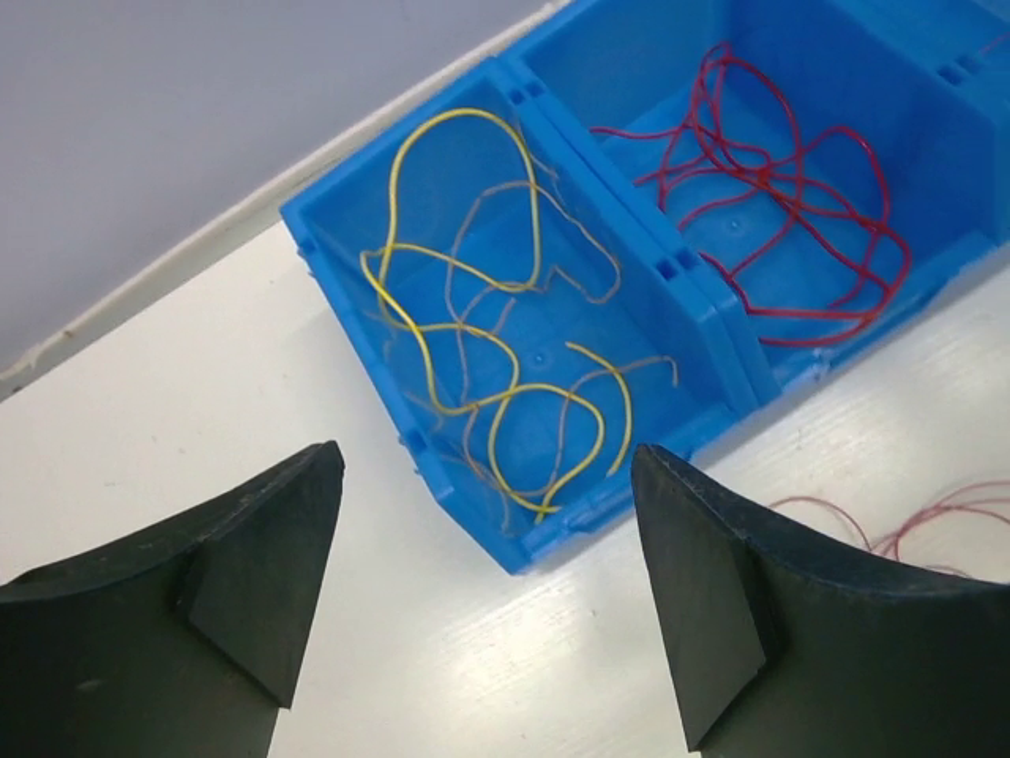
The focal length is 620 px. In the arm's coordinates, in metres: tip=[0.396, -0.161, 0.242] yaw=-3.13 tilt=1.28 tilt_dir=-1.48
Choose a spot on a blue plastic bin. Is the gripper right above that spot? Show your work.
Blue plastic bin: at (611, 62)
Spot straight below the gripper: (604, 556)
Offset right in the picture ≈ 0.032 m
Offset up in the picture ≈ 0.287 m
Picture right, in the arm's axes = (cos(yaw), sin(yaw)) = (cos(-3.13), sin(-3.13)) = (-1.000, -0.012)
Picture up, in the arm's axes = (-sin(yaw), cos(yaw)) = (0.012, -1.000)
Move = offset right × picture right + offset up × picture up = 0.032 × (-1.000, -0.012) + 0.287 × (0.012, -1.000) = (-0.029, -0.287) m
New position = tip + move = (0.396, -0.161) + (-0.029, -0.287) = (0.367, -0.448) m
Distance to move = √((-0.029)² + (-0.287)²) = 0.288 m
Lined up (within 0.02 m)? 0.288 ≥ 0.02, so no
